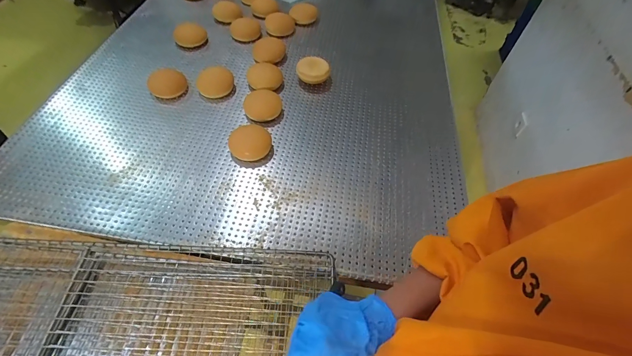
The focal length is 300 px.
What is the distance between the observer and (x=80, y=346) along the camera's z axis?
464 mm

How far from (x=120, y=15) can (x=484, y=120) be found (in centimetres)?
254.8

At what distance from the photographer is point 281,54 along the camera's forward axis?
91.5cm

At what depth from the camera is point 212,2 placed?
107.9 centimetres

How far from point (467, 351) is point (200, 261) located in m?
0.47

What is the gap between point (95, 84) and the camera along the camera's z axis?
845mm

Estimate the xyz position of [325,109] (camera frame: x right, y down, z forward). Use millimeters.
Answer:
(25, -190, 835)

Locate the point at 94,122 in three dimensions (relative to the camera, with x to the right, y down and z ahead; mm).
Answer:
(-569, -143, 768)

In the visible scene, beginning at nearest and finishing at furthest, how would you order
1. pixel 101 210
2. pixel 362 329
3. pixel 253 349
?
pixel 362 329 < pixel 253 349 < pixel 101 210

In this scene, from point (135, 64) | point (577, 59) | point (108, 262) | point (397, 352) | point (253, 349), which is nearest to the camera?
point (397, 352)

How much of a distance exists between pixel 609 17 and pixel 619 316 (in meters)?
1.21

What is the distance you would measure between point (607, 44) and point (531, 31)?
26.7 centimetres

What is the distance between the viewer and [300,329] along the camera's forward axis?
12.58 inches

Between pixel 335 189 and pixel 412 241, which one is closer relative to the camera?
pixel 412 241

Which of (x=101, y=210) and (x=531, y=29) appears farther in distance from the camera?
(x=531, y=29)

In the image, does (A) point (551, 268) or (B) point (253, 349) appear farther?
(B) point (253, 349)

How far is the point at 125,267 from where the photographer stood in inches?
21.07

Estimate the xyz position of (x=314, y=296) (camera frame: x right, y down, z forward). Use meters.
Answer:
(-0.003, 0.205, 0.520)

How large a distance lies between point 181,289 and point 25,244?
0.969ft

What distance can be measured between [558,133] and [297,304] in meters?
1.37

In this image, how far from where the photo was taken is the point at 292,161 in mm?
713

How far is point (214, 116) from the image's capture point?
802 millimetres

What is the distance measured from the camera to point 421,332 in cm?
23.8
